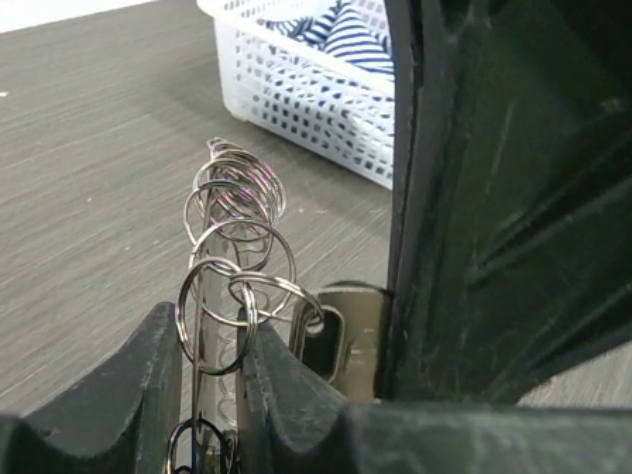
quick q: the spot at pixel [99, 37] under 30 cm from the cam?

No.

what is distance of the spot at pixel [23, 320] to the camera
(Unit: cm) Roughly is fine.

33 cm, roughly.

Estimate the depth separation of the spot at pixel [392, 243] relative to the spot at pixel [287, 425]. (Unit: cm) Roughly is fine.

It's 5 cm deeper.

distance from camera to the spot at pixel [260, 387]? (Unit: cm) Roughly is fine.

It's roughly 9 cm from the lens.

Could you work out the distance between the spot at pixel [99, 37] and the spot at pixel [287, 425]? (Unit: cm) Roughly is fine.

Somewhere around 64 cm.

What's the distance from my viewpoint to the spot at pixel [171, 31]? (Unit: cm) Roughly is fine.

Approximately 68 cm.

